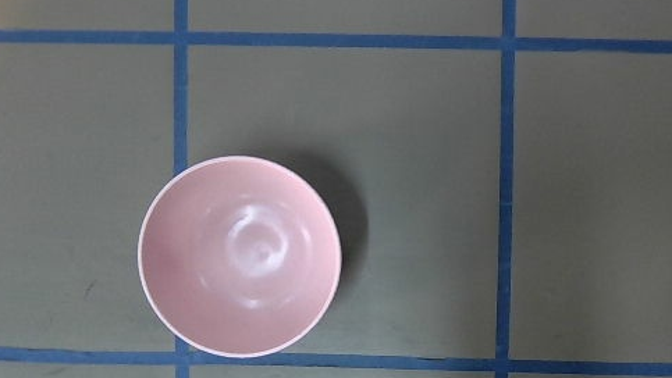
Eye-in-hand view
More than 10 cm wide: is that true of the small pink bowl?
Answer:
yes
